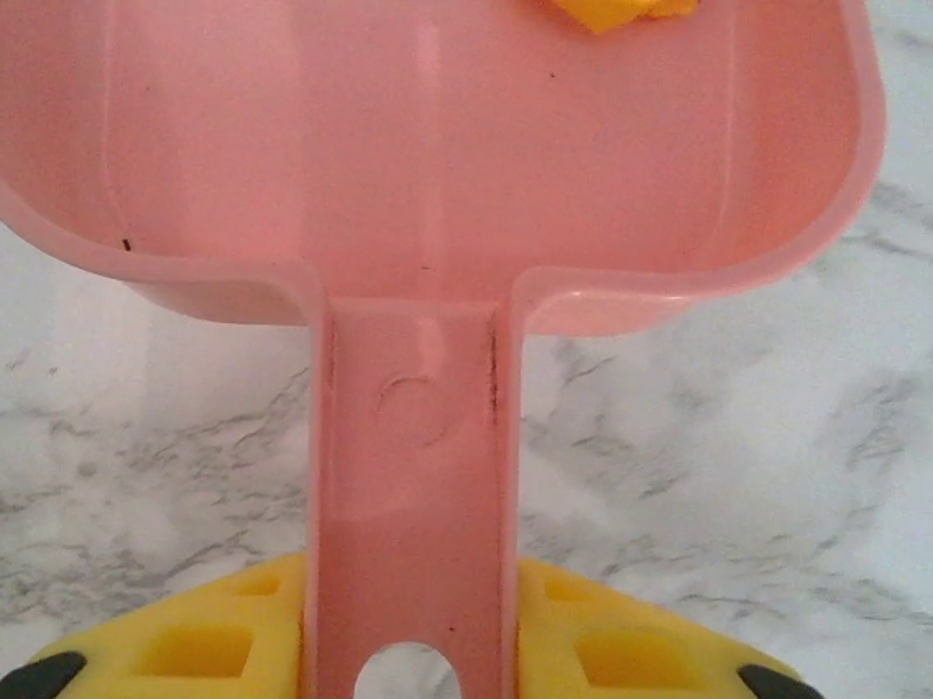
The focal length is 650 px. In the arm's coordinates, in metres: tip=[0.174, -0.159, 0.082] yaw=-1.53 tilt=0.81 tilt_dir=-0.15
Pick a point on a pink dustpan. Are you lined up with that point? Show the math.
Pink dustpan: at (419, 179)
Going straight down, the gripper lands at: (411, 591)
Offset right in the picture: about 0.002 m
Offset up in the picture: about 0.074 m
Picture right, in the arm's axes = (cos(yaw), sin(yaw)) = (cos(-1.53), sin(-1.53)) = (0.041, -0.999)
Picture up, in the arm's axes = (-sin(yaw), cos(yaw)) = (0.999, 0.041)
Move = offset right * picture right + offset up * picture up = 0.002 * (0.041, -0.999) + 0.074 * (0.999, 0.041) = (0.074, 0.001) m
New position = tip + move = (0.174, -0.159) + (0.074, 0.001) = (0.248, -0.158) m
Length of the move = sqrt(0.074^2 + 0.001^2) = 0.074 m
Lined up (within 0.02 m)? 0.074 >= 0.02, so no
